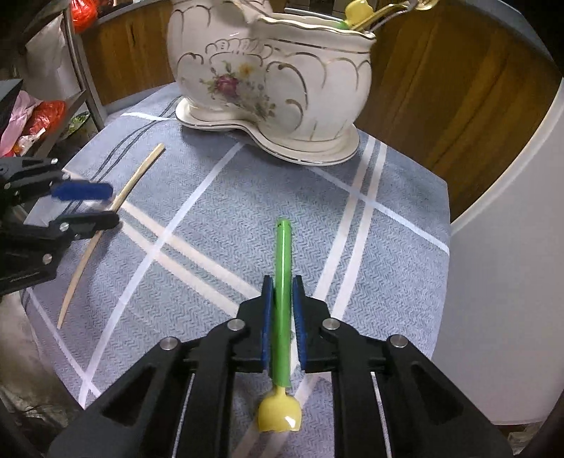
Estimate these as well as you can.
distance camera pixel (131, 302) 11.4 cm
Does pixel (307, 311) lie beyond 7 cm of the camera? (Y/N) Y
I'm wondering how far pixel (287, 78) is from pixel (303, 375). 17.1 cm
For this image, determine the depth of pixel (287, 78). 10.3 cm
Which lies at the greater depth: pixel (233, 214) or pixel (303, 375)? Pixel (233, 214)
